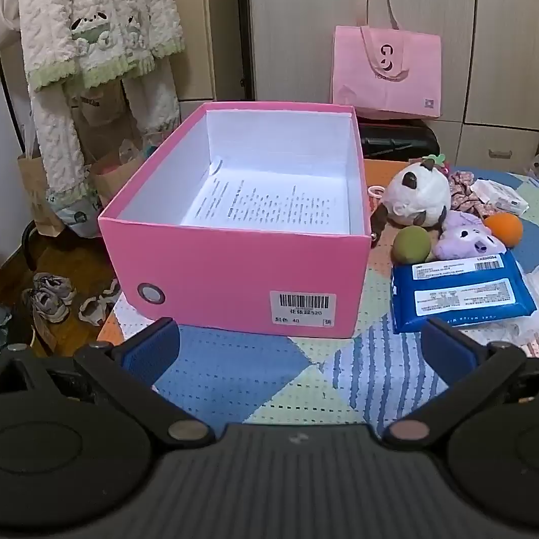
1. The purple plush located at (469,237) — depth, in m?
0.356 m
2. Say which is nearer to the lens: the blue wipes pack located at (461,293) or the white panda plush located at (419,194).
the blue wipes pack
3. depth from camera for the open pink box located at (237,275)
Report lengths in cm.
26.7 cm
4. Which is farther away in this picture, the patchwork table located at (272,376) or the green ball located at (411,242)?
the green ball
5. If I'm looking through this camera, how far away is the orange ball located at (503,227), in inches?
15.1 in
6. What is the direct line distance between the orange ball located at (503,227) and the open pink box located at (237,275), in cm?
30.4 cm
